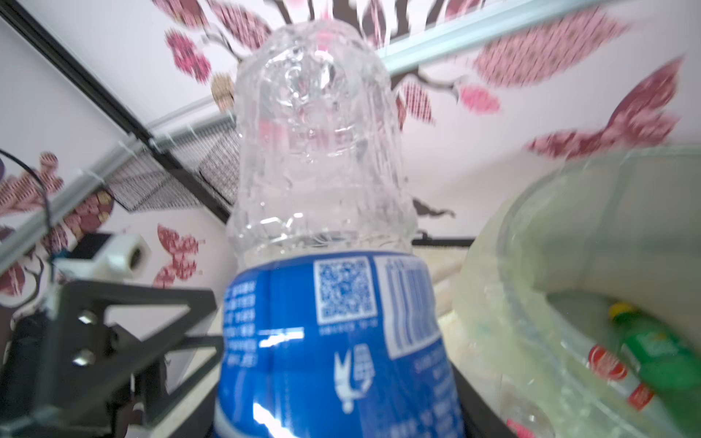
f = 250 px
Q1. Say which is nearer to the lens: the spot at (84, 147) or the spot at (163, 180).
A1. The spot at (84, 147)

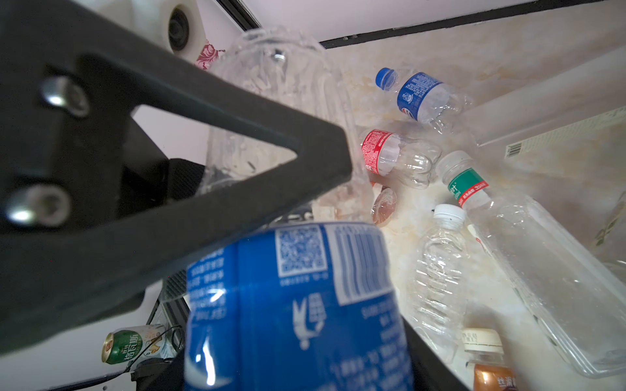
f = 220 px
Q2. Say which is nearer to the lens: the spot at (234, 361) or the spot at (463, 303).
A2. The spot at (234, 361)

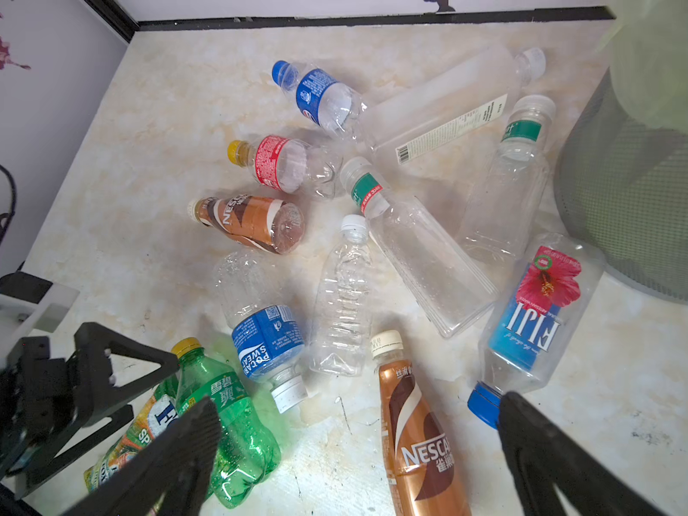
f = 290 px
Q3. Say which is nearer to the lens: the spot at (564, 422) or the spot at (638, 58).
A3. The spot at (638, 58)

